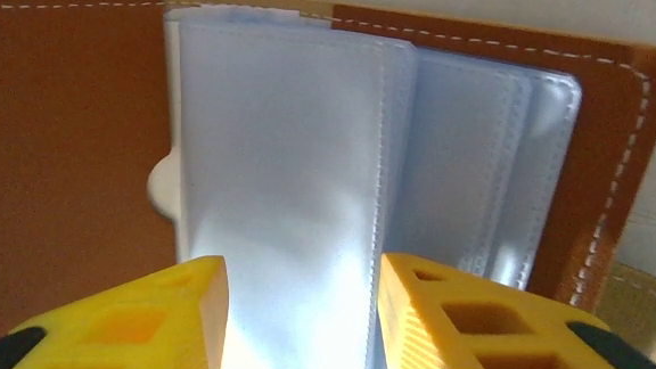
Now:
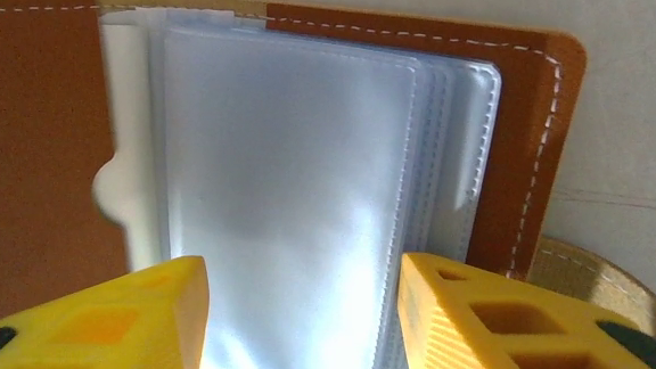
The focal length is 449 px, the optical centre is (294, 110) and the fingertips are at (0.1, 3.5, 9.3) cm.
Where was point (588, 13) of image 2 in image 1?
out of view
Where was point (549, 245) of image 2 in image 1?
[622, 271]
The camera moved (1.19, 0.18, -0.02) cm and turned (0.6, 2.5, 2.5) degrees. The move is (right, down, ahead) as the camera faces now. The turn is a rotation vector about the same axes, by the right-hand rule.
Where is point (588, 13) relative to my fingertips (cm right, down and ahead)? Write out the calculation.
In image 1: out of view, so can't triangulate
Depth ~ 7.6 cm
Right of the camera = (x - centre x) * depth / focal length = (588 - 294) * 7.6 / 449 = 5.0 cm
Down from the camera = (y - centre y) * depth / focal length = (13 - 110) * 7.6 / 449 = -1.6 cm
Offset = (right, down, depth) - fingertips = (5.0, -1.6, 7.6) - (0.1, 3.5, 9.3) = (4.9, -5.1, -1.7) cm
Would the fingertips close on that exact spot? no
